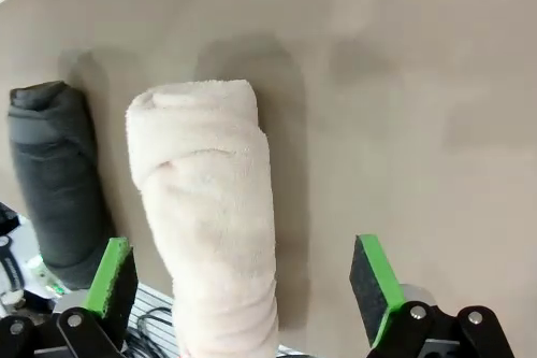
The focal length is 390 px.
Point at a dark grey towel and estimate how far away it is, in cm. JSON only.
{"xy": [55, 175], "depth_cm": 30.5}
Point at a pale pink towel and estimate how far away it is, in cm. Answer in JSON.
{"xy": [213, 206], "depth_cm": 20.2}
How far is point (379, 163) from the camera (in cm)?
21.2
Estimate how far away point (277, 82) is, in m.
0.231
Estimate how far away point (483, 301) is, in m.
0.199
